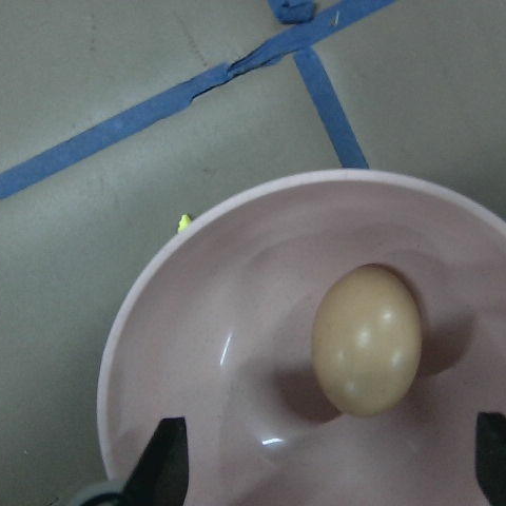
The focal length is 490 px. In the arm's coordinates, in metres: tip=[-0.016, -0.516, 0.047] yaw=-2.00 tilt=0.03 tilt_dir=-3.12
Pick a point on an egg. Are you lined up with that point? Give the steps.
Egg: at (367, 339)
Going straight down, the gripper lands at: (322, 399)
Error right in the image ~ 0.015 m
Error up in the image ~ 0.025 m
Image right, in the arm's axes = (cos(yaw), sin(yaw)) = (cos(-2.00), sin(-2.00)) = (-0.416, -0.909)
Image up, in the arm's axes = (-sin(yaw), cos(yaw)) = (0.909, -0.416)
Move = error right * image right + error up * image up = 0.015 * (-0.416, -0.909) + 0.025 * (0.909, -0.416) = (0.016, -0.024) m
New position = tip + move = (-0.016, -0.516) + (0.016, -0.024) = (0.000, -0.540) m
Distance to move = sqrt(0.016**2 + (-0.024)**2) = 0.029 m
Lined up (within 0.02 m)? 0.029 >= 0.02, so no
